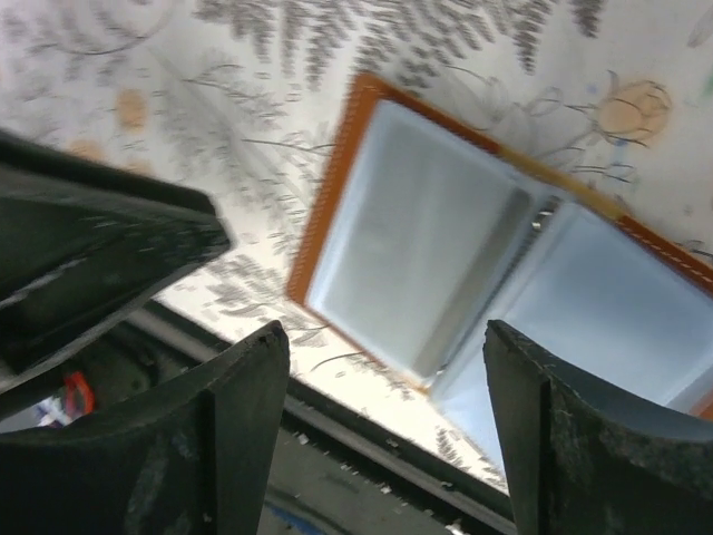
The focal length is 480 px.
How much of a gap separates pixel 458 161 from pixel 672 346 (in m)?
0.087

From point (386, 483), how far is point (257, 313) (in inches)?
4.10

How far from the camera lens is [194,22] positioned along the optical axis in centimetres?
20.6

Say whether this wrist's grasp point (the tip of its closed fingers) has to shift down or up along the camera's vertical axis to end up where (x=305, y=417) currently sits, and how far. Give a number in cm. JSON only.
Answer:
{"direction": "down", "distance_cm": 5.8}

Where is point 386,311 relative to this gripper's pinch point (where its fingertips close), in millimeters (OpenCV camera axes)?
(2, -3, 41)

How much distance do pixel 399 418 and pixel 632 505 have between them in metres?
0.162

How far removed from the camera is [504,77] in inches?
5.91

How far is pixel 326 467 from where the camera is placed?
0.819 feet

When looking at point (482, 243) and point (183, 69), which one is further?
point (183, 69)

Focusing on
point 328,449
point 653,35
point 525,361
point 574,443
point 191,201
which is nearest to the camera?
point 574,443

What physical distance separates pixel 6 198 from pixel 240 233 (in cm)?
9.8

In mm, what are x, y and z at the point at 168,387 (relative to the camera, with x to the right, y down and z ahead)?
(-37, 24, 97)

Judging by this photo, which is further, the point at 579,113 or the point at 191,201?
the point at 191,201

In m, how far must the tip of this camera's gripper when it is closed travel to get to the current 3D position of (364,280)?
0.044

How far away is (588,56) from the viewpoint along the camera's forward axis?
136 millimetres

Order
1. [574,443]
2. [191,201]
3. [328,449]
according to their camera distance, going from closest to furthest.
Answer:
[574,443] → [191,201] → [328,449]

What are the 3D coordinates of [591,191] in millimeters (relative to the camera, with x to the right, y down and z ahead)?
(74, -24, 147)

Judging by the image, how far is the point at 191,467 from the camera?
80 mm

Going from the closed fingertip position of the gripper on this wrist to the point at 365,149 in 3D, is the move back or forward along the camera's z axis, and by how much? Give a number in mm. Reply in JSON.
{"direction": "forward", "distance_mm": 26}

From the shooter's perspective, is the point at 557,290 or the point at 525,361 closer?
the point at 525,361

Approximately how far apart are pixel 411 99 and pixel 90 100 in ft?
0.598

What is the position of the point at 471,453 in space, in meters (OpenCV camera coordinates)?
(0.049, 0.079, 0.200)

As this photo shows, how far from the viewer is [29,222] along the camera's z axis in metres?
0.148

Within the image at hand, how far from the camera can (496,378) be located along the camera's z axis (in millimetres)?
134

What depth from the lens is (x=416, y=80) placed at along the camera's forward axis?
16.5 cm

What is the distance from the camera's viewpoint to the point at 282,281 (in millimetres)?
225

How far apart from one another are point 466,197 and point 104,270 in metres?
0.122
